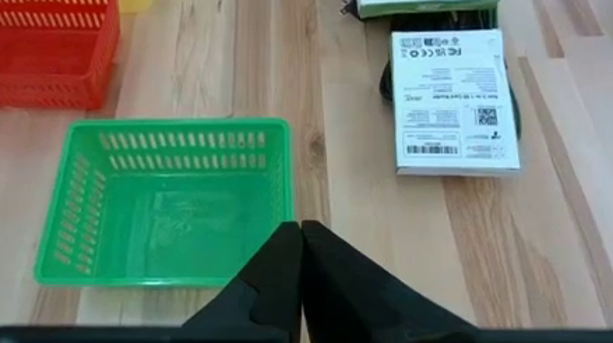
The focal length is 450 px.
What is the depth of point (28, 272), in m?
0.318
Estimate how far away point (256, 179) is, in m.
0.349
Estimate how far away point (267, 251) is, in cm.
8.6
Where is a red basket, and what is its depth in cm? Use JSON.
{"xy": [13, 46], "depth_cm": 41.5}
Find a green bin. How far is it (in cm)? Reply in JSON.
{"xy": [171, 205], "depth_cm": 34.0}
